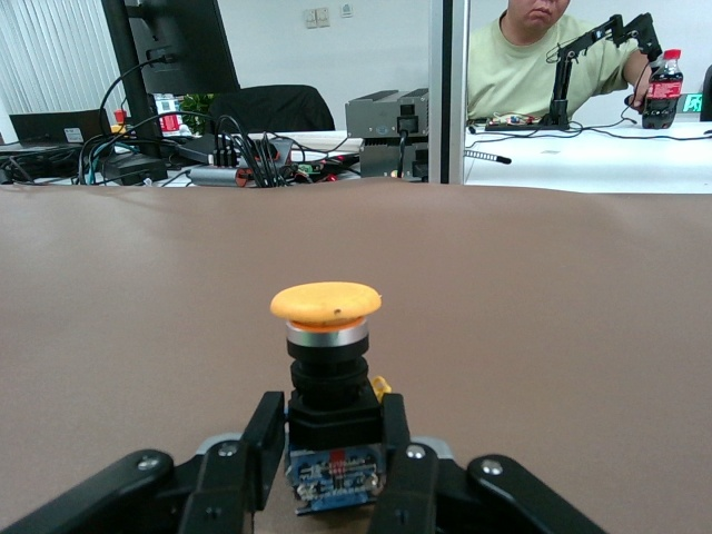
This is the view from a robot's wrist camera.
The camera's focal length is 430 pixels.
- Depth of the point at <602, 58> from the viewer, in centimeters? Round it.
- 130 cm
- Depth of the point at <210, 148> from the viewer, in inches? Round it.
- 36 in
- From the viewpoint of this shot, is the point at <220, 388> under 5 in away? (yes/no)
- No
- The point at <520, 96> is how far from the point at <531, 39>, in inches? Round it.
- 6 in
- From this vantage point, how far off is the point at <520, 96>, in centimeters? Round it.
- 139 cm
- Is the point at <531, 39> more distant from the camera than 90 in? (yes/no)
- No
